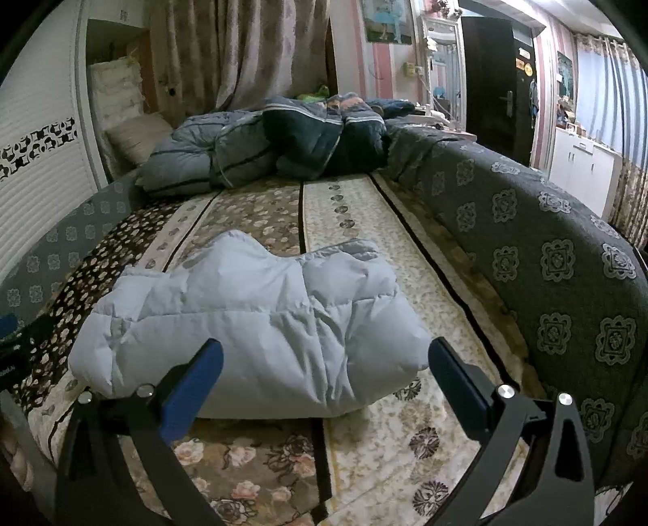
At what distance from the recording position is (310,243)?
26.59 inches

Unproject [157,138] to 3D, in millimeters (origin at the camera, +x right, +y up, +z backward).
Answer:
(-1299, 993, -1433)

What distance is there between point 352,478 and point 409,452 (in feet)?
0.260

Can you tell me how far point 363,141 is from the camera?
1.004m

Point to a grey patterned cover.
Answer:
(547, 263)

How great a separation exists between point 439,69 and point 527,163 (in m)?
1.256

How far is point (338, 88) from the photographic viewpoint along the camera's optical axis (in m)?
1.691

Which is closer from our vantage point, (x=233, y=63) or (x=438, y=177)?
(x=438, y=177)

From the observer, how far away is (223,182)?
113.4cm

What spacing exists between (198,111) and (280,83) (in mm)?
733

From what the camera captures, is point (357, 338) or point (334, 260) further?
point (334, 260)

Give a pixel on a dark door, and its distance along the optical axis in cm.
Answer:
(494, 89), 151.1 cm

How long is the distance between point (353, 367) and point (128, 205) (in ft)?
4.985

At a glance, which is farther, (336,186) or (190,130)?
(190,130)

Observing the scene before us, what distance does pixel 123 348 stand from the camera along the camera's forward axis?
254mm

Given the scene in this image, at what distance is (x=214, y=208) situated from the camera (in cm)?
97.0

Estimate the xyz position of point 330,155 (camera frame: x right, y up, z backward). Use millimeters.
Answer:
(27, 484, -1023)

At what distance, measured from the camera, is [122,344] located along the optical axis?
258 millimetres

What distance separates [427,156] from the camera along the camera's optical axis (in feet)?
2.350
